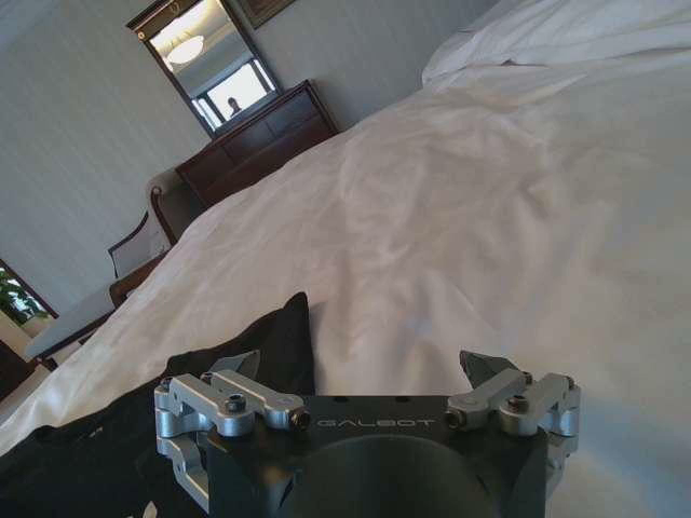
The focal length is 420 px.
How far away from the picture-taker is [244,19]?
10.179 ft

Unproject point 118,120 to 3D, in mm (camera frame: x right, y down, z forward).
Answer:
(-1796, -1156, 3392)

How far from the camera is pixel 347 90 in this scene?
3.306 m

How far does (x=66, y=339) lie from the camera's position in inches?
131.73

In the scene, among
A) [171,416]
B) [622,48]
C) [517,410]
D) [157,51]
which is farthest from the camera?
[157,51]

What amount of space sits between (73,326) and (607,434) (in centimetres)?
389.9

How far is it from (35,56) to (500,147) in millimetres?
3972

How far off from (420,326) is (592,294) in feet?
0.345

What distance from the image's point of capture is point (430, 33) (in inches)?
123.94

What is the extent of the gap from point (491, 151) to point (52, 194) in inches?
163.17

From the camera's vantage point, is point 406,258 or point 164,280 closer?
point 406,258

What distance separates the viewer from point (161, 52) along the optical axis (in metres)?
3.170

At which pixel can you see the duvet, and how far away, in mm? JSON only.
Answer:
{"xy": [485, 217], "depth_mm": 345}

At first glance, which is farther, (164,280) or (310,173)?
(310,173)

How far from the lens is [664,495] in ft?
0.494

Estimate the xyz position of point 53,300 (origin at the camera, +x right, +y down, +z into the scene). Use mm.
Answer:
(-2764, 359, 4040)

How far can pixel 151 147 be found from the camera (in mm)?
3479

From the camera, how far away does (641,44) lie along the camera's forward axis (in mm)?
471
